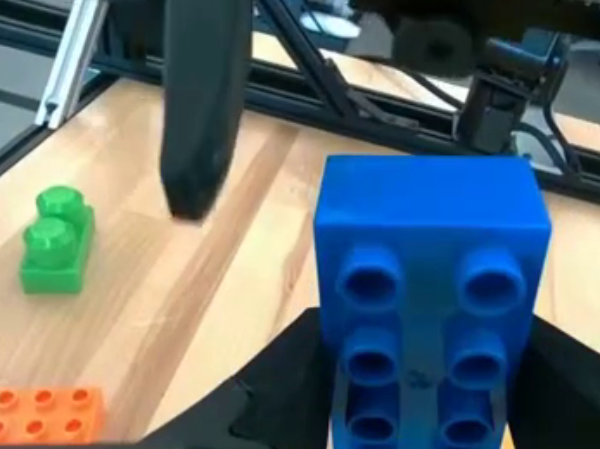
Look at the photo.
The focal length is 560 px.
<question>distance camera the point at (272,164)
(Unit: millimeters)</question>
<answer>476</answer>
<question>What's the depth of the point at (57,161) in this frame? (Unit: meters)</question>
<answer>0.441</answer>
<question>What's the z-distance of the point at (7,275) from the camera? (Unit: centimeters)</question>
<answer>34.9</answer>
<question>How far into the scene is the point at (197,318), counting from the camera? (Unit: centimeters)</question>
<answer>34.0</answer>
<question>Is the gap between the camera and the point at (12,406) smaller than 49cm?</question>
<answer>yep</answer>
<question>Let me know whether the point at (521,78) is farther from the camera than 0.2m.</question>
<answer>yep</answer>
